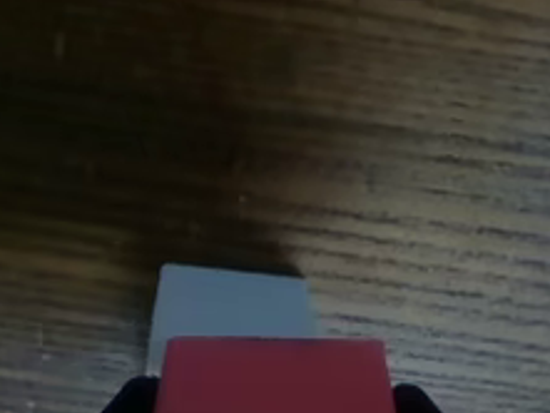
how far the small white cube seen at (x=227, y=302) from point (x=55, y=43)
~5.1 centimeters.
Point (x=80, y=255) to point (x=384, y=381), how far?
~7.1 centimeters.
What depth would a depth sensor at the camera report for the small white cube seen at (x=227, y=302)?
~13.6 centimeters.
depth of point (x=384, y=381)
~8.7 centimeters.
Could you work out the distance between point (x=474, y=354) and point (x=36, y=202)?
~8.3 centimeters.
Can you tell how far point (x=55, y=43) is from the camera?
~12.8 centimeters.
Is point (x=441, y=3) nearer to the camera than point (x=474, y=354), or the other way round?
Point (x=441, y=3).
